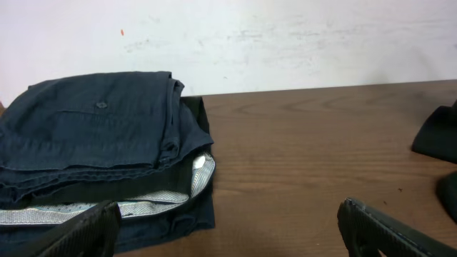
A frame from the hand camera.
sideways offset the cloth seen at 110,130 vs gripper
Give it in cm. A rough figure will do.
The arm's lateral step to align the jaws with the cloth seen at 110,130 is 15 cm left.
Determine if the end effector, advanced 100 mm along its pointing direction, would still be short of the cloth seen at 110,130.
Yes.
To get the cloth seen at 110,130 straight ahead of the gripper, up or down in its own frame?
In the end effector's frame, the vertical direction toward the cloth seen at 110,130 is down.
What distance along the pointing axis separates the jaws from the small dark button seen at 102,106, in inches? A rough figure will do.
Ignoring sideways offset, the small dark button seen at 102,106 is ahead of the fingertips along the tool axis by 9 in.
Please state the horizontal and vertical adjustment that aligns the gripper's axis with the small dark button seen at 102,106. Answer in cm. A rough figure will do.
Aligning the claw with the small dark button seen at 102,106 in the gripper's own frame takes 18 cm left and 4 cm down.
